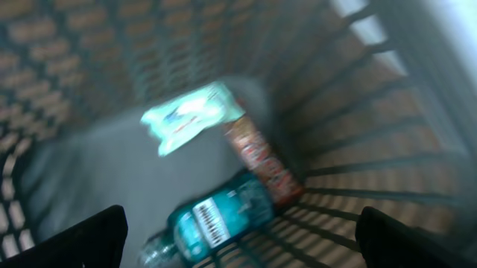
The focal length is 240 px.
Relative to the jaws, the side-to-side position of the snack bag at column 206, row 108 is 50 mm left.
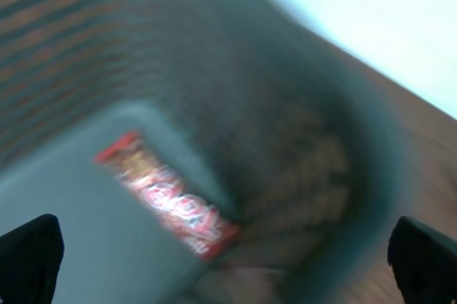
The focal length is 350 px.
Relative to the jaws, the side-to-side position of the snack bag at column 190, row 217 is 41 mm left.
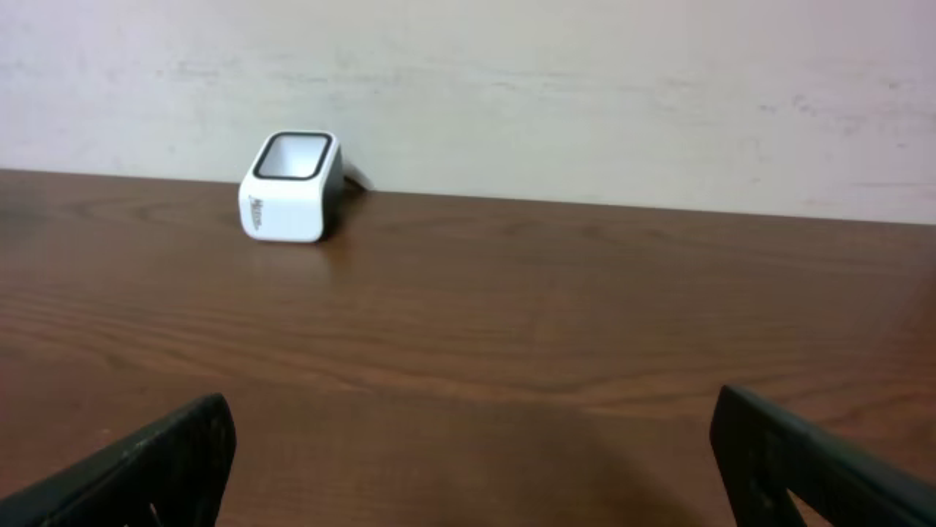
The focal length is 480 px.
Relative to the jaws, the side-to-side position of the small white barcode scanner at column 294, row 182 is 173 mm left.
